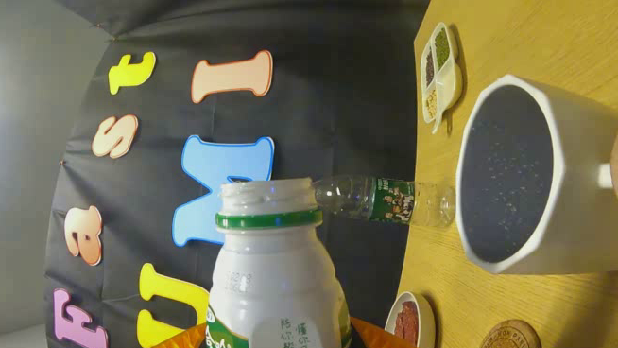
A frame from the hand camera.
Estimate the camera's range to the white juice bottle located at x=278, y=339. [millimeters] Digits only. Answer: 85
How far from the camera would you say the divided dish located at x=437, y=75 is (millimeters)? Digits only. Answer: 454
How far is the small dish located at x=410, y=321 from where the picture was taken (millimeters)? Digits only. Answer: 316
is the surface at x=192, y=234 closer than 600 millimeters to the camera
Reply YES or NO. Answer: NO
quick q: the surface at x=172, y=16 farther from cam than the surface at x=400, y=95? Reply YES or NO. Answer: YES
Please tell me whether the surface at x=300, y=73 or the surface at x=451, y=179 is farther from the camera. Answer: surface at x=300, y=73
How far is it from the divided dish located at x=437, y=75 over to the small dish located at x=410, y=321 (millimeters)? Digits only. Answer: 417
